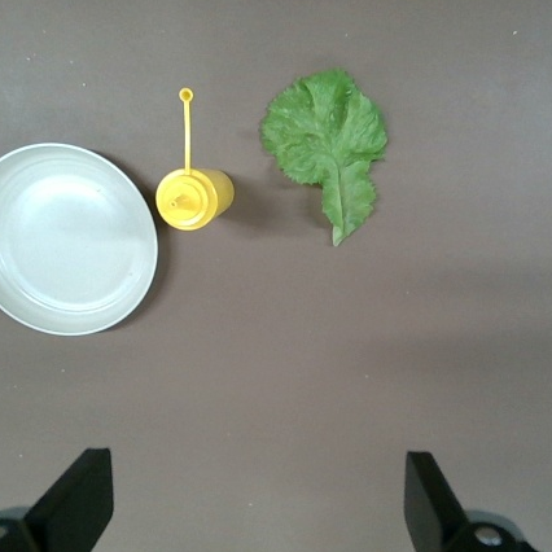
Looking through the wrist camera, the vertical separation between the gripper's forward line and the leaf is 169 mm up.
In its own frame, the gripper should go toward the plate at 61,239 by 233 mm to the left and 61 mm up.
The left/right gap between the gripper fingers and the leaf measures 41 mm to the right.
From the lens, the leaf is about 497 mm away.
